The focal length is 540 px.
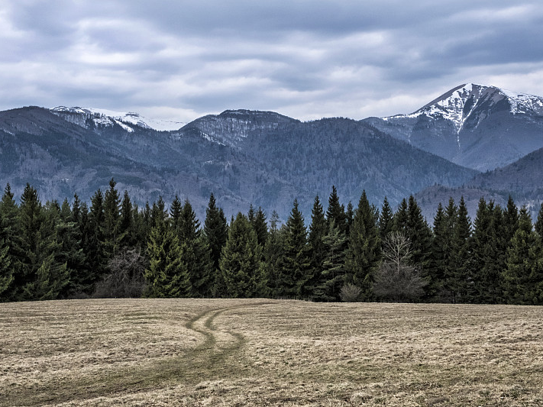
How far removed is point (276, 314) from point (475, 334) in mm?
19948

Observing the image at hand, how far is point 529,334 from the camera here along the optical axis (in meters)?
28.0

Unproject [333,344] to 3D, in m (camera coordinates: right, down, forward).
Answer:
(3.38, 7.73, 29.68)

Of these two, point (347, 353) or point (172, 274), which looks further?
point (172, 274)

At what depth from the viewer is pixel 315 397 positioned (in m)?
18.8

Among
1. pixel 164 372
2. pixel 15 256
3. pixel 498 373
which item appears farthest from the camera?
pixel 15 256

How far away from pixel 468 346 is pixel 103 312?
3079 cm

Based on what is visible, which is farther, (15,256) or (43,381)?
(15,256)

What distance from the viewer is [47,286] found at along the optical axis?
72518 millimetres

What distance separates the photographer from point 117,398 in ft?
66.6

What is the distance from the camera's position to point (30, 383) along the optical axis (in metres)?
23.2

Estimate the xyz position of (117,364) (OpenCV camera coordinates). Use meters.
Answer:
(-7.44, 7.82, 26.59)

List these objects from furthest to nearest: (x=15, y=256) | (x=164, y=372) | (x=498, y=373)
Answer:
1. (x=15, y=256)
2. (x=164, y=372)
3. (x=498, y=373)

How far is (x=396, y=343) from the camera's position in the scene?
1133 inches

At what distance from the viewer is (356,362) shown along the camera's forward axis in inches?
967

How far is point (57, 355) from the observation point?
28.8 metres

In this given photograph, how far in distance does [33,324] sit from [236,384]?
77.6 ft

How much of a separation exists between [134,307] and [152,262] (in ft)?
89.4

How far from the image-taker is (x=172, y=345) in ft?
102

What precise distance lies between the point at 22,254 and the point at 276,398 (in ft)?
211

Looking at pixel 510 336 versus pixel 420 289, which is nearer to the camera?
pixel 510 336

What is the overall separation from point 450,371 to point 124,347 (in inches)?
704

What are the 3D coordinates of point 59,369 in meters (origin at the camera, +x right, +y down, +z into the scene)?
(-9.89, 7.76, 25.60)
